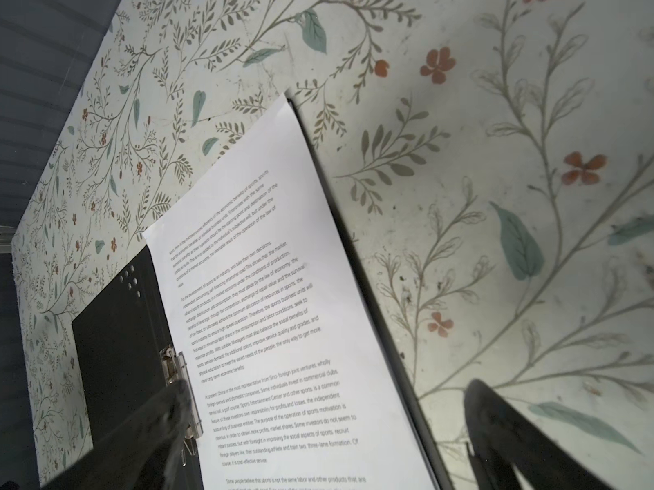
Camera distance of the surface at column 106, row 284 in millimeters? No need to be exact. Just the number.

364

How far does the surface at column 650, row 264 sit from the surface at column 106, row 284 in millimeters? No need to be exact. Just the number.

488

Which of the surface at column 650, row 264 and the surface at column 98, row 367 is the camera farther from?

surface at column 98, row 367

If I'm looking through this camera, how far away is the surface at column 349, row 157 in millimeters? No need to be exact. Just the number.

168

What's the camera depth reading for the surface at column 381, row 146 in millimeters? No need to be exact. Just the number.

156

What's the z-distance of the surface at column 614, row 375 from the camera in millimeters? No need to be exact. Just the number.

107

